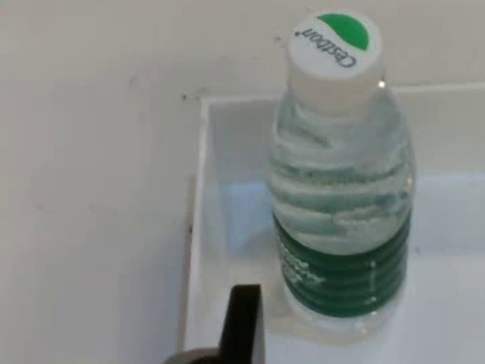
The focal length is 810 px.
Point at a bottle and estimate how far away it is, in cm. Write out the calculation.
Position in the image: (341, 163)
Edges: (270, 172), (414, 172)
Apparent span = 414 − 270 = 144 px
Physical span ≈ 5.5 cm
Distance from the camera = focal length × physical span ÷ apparent span = 810 × 5.5 ÷ 144 = 30.9 cm
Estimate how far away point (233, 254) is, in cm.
43.6
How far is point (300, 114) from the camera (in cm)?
28.0
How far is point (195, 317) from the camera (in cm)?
33.5
